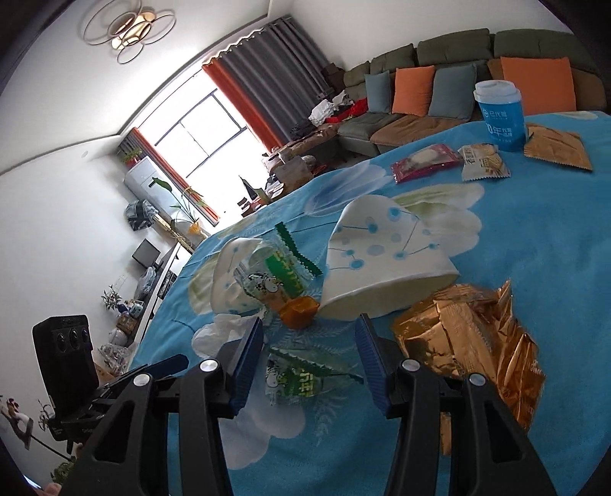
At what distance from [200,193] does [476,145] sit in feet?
12.719

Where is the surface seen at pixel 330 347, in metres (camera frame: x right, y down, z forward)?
(0.015, 0.057, 0.154)

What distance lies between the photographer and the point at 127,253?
2.215 meters

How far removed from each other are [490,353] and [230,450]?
18.1cm

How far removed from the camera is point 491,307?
0.092 metres

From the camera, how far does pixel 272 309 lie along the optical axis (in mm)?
186

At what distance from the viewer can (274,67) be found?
8.484ft

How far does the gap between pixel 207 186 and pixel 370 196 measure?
4173mm

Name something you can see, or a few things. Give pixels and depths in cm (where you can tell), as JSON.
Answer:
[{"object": "clear green-printed wrapper", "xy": [305, 375]}, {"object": "crumpled gold wrapper", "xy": [469, 336], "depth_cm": 8.4}, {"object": "brown packet", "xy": [557, 149]}, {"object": "blue lidded cup", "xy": [500, 111]}, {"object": "red snack packet", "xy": [424, 162], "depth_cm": 22.8}, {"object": "pale packet", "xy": [483, 162], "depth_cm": 16.4}]

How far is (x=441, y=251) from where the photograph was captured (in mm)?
127

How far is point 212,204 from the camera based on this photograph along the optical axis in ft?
12.385

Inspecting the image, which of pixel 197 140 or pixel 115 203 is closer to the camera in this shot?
pixel 115 203

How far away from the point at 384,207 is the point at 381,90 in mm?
2059

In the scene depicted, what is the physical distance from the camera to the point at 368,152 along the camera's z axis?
5.624 feet

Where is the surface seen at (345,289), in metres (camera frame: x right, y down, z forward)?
(0.023, 0.015, 0.142)

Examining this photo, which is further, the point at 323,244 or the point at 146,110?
the point at 146,110

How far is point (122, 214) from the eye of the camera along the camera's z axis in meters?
2.409

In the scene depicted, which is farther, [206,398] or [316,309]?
[316,309]
